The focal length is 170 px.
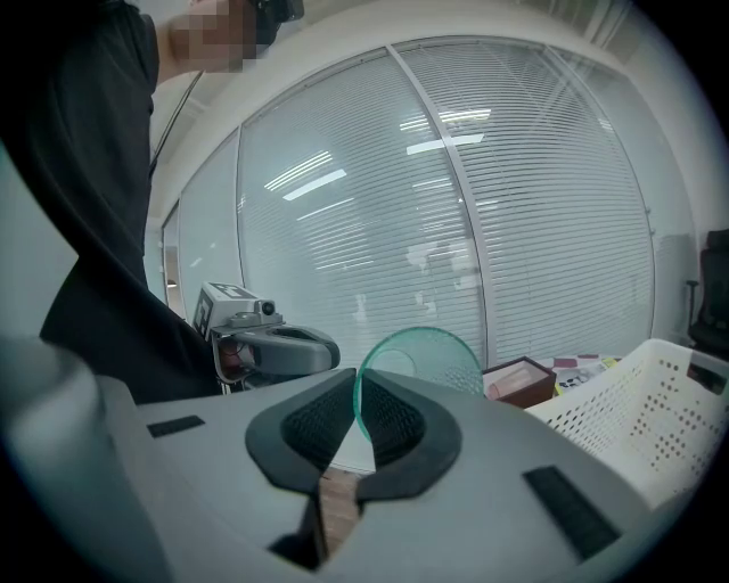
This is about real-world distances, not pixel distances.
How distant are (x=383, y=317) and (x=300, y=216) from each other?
0.562 m

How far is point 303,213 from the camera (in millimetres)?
705

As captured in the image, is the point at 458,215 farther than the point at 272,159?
No

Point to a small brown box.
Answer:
(517, 379)

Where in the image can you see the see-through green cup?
[423, 358]

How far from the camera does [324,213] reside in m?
0.673

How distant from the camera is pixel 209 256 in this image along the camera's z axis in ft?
3.382

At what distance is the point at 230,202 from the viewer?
0.887m

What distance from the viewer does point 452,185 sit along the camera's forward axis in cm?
50.8

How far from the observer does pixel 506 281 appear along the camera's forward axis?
482 millimetres

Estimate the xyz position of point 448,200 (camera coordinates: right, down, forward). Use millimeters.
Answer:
(288, -300, 520)

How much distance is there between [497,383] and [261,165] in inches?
54.66

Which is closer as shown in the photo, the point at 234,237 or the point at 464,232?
the point at 464,232

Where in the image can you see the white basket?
(639, 433)

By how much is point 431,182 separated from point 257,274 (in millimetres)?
905

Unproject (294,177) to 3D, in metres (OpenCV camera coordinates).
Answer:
(-0.332, -0.531, 0.705)

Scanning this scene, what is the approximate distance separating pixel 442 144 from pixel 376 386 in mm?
770

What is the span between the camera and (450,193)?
0.514 m

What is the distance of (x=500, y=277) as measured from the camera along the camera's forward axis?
0.488 meters
